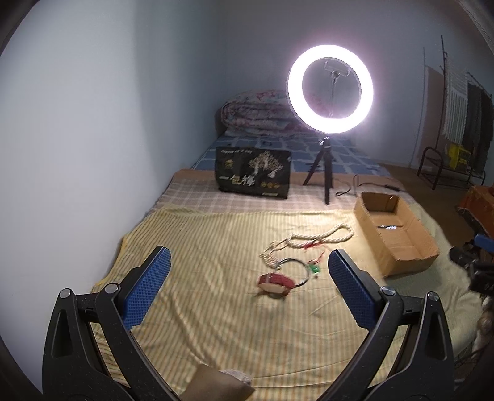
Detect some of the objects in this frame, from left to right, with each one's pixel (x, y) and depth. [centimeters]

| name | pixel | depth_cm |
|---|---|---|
| black printed bag | [248, 171] | 57.9 |
| white braided rope | [294, 241] | 43.0 |
| ring light | [325, 125] | 49.1 |
| cardboard box | [399, 243] | 37.2 |

